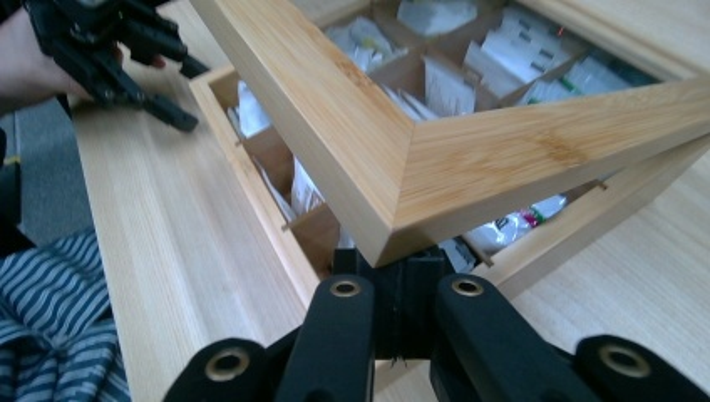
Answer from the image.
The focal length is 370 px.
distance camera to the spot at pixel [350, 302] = 6.8 cm
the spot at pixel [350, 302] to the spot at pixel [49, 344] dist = 30.7 cm
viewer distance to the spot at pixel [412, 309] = 7.9 cm
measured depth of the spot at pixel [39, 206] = 115.9 cm
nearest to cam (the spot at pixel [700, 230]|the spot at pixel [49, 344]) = The spot at pixel [700, 230]
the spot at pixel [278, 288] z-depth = 24.7 cm
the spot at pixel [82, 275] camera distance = 32.9 cm
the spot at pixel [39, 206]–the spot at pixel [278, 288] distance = 132.5 cm
